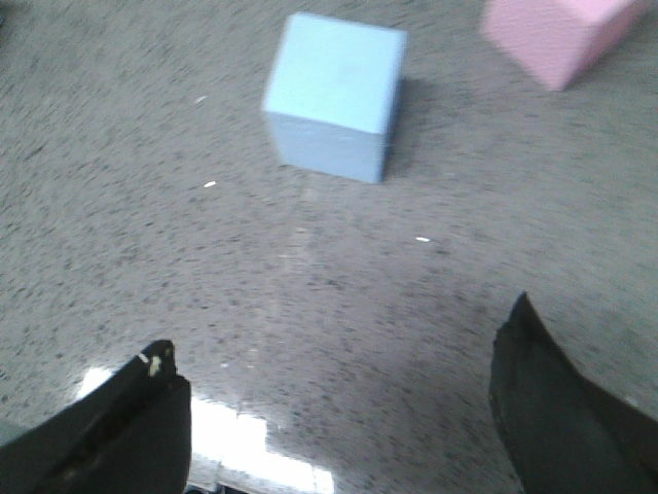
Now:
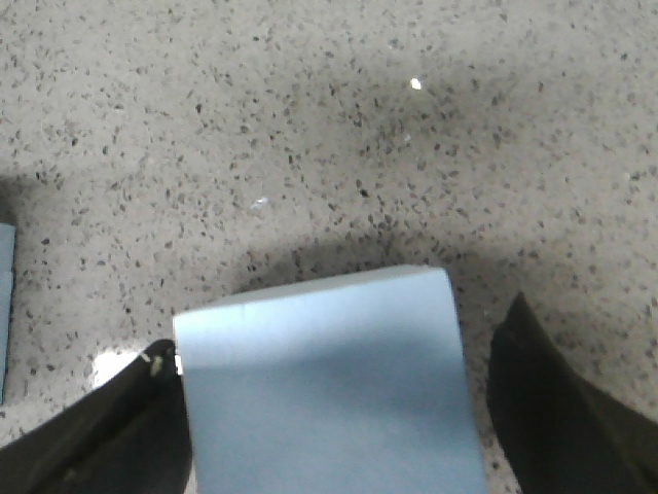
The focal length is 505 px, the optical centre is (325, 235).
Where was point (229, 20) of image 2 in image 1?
out of view
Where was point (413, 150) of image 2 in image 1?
[196, 21]
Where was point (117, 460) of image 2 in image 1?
on the gripper
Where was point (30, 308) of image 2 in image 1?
out of view
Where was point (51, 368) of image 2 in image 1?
out of view
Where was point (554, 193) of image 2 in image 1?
[254, 54]
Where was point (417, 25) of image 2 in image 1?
out of view
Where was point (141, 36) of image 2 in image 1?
out of view
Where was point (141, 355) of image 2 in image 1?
on the gripper
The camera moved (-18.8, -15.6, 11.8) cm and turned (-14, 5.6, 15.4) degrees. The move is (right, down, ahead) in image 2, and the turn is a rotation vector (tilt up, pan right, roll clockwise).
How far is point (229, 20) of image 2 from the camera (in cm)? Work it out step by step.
In image 1: out of view, so can't triangulate
Depth by eye ≈ 16.7 cm
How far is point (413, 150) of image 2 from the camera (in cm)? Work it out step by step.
In image 1: (196, 21)
Lens distortion: small
Without the rotation = (196, 21) rotated by (14, -5.6, -15.4) degrees = (38, -95)
Disparity in x = 38 - 413 = -375 px
Pixels from centre = 38 - 325 = -287 px
Depth = (focal length × move right - pixels from centre × move ahead) / disparity = (505 × (-18.8) - (-287) × 11.8) / (-375) = (-9494 - (-3386.6)) / (-375) = -6107.4 / (-375) = 16.3 cm
